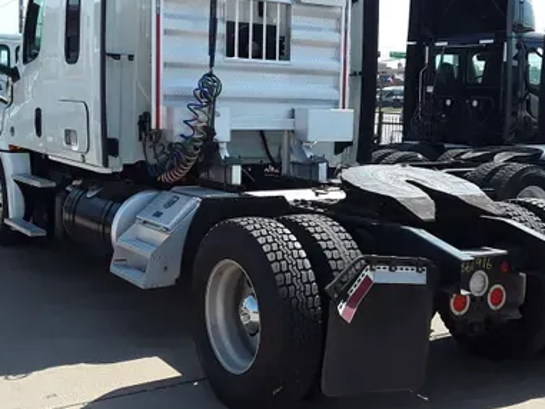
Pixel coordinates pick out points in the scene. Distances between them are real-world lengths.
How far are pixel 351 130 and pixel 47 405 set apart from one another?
3686 mm

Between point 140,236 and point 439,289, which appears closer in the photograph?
point 439,289

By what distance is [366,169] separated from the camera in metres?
5.24

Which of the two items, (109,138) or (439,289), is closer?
(439,289)

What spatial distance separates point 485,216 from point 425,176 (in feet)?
1.66

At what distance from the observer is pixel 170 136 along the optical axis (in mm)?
6382

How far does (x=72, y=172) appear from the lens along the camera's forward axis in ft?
26.1

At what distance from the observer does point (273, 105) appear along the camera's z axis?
6874mm

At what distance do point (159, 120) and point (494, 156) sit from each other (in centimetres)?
436

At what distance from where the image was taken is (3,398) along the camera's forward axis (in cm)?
475

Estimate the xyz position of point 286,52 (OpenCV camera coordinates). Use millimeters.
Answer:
(123, -1309, 6867)

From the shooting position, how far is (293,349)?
13.3 feet

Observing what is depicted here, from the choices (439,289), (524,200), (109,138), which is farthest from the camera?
(109,138)

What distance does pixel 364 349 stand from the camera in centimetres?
396

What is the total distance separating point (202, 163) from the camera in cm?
644

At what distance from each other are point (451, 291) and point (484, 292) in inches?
11.9

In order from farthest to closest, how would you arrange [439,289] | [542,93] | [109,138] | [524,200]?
1. [542,93]
2. [109,138]
3. [524,200]
4. [439,289]

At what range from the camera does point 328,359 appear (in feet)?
13.0

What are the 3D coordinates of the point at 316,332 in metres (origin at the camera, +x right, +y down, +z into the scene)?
(0.22, 0.64, 4.11)

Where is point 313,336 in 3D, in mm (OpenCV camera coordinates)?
(209, 665, 4108)

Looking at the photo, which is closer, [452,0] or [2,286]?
[2,286]

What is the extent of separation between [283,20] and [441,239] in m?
2.82

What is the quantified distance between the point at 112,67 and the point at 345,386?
137 inches
